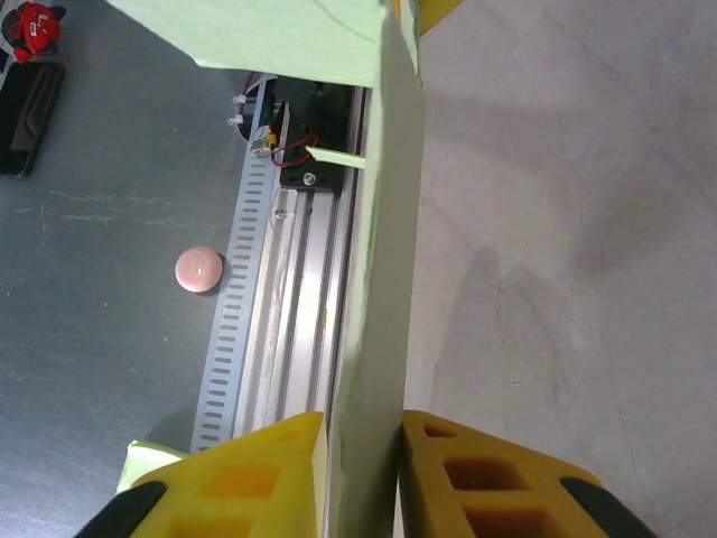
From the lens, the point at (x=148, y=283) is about 19.3 inches away.
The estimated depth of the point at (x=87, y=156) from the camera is 21.7 inches.
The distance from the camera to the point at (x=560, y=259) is 17.0 inches.
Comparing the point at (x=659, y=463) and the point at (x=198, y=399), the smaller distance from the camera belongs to the point at (x=659, y=463).
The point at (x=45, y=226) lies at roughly 20.9 inches from the camera.
